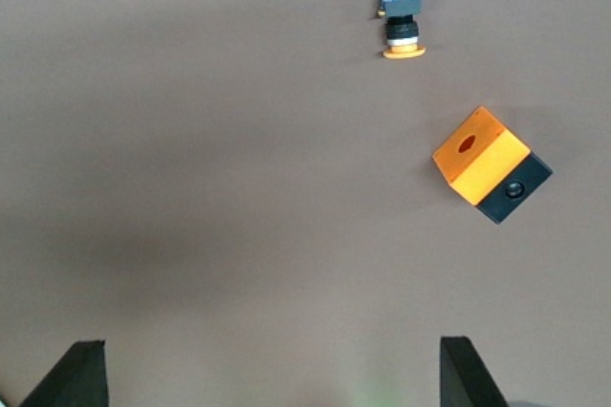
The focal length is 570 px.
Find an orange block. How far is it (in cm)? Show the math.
Pixel: (481, 153)
Endpoints: (449, 185), (506, 127)
Apparent size = sqrt((506 - 449)^2 + (185 - 127)^2) = 81 px
Actual size: about 7.2 cm
Distance = focal length * actual size / apparent size = 570 * 7.2 / 81 = 50.7 cm
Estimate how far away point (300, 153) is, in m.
0.58
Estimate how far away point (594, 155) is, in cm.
59.3
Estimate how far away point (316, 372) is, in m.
0.68
